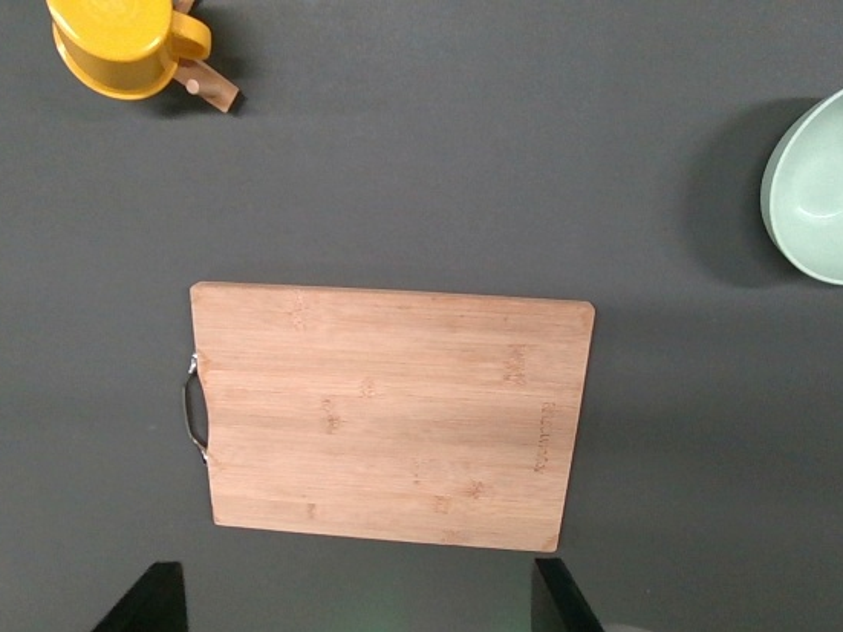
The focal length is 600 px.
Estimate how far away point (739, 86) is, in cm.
41.6
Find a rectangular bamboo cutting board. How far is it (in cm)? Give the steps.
Location: (390, 418)
Edges: (205, 406), (577, 428)
Size in pixels = sqrt((577 - 205)**2 + (428 - 406)**2) = 373 px
Actual size ~ 32.8 cm
Distance = focal length * actual size / size in pixels = 600 * 32.8 / 373 = 52.8 cm
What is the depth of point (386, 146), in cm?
45.0
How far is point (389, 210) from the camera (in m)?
0.467
